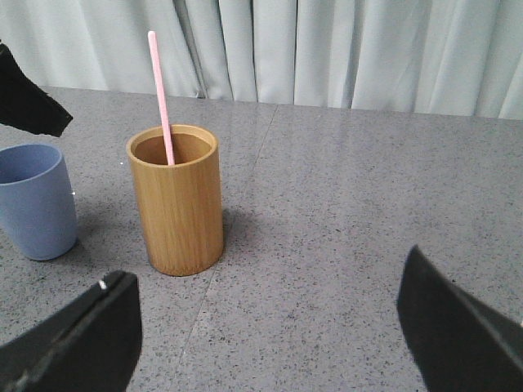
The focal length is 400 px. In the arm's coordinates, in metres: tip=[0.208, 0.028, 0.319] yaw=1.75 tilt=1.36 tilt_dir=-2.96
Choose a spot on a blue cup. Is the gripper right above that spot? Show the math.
Blue cup: pixel (37, 202)
Where the gripper would land: below the image
Error right in the image ≈ -0.215 m
Error up in the image ≈ 0.229 m
Image right, in the arm's axes = (cos(yaw), sin(yaw)) = (cos(1.75), sin(1.75)) = (-0.178, 0.984)
Image up, in the arm's axes = (-sin(yaw), cos(yaw)) = (-0.984, -0.178)
Move = error right × image right + error up × image up = -0.215 × (-0.178, 0.984) + 0.229 × (-0.984, -0.178) = (-0.187, -0.252) m
New position = tip + move = (0.208, 0.028) + (-0.187, -0.252) = (0.021, -0.224) m
Distance to move = √((-0.187)² + (-0.252)²) = 0.314 m
Lined up (within 0.02 m)? 0.314 ≥ 0.02, so no
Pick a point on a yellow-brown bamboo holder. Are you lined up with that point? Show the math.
Yellow-brown bamboo holder: pixel (178, 196)
Where the gripper would land: below the image
Error right in the image ≈ -0.078 m
Error up in the image ≈ 0.208 m
Image right, in the arm's axes = (cos(yaw), sin(yaw)) = (cos(1.75), sin(1.75)) = (-0.178, 0.984)
Image up, in the arm's axes = (-sin(yaw), cos(yaw)) = (-0.984, -0.178)
Move = error right × image right + error up × image up = -0.078 × (-0.178, 0.984) + 0.208 × (-0.984, -0.178) = (-0.191, -0.114) m
New position = tip + move = (0.208, 0.028) + (-0.191, -0.114) = (0.017, -0.086) m
Distance to move = √((-0.191)² + (-0.114)²) = 0.222 m
Lined up (within 0.02 m)? 0.222 ≥ 0.02, so no
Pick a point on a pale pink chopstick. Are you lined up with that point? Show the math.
Pale pink chopstick: pixel (153, 45)
Where the gripper would land: below the image
Error right in the image ≈ -0.096 m
Error up in the image ≈ 0.281 m
Image right, in the arm's axes = (cos(yaw), sin(yaw)) = (cos(1.75), sin(1.75)) = (-0.178, 0.984)
Image up, in the arm's axes = (-sin(yaw), cos(yaw)) = (-0.984, -0.178)
Move = error right × image right + error up × image up = -0.096 × (-0.178, 0.984) + 0.281 × (-0.984, -0.178) = (-0.259, -0.144) m
New position = tip + move = (0.208, 0.028) + (-0.259, -0.144) = (-0.051, -0.116) m
Distance to move = √((-0.259)² + (-0.144)²) = 0.296 m
Lined up (within 0.02 m)? 0.296 ≥ 0.02, so no
